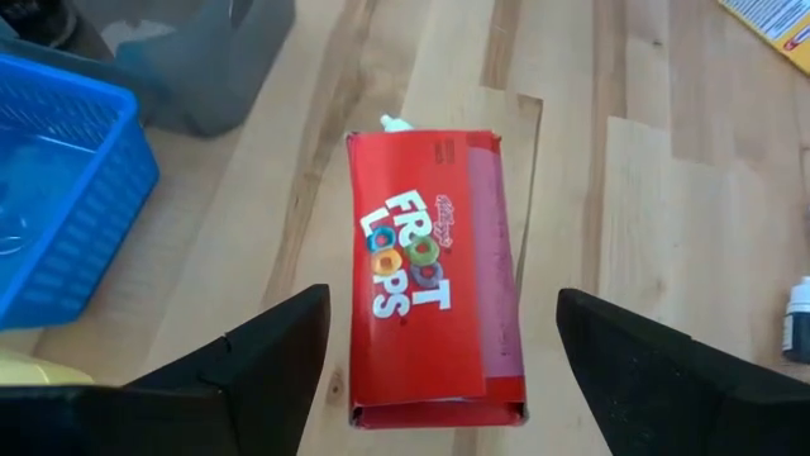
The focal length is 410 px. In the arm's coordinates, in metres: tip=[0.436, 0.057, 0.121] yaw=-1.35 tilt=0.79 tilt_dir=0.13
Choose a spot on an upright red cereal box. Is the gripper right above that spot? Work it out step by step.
Upright red cereal box: at (433, 310)
Spot straight below the gripper: (446, 303)
Error right in the image ≈ -0.006 m
Error up in the image ≈ -0.008 m
Image right, in the arm's axes = (cos(yaw), sin(yaw)) = (cos(-1.35), sin(-1.35)) = (0.219, -0.976)
Image up, in the arm's axes = (-sin(yaw), cos(yaw)) = (0.976, 0.219)
Move = error right × image right + error up × image up = -0.006 × (0.219, -0.976) + (-0.008) × (0.976, 0.219) = (-0.009, 0.004) m
New position = tip + move = (0.436, 0.057) + (-0.009, 0.004) = (0.427, 0.061) m
Length of the move = √((-0.009)² + 0.004²) = 0.010 m
Lined up (within 0.02 m)? 0.010 < 0.02, so yes
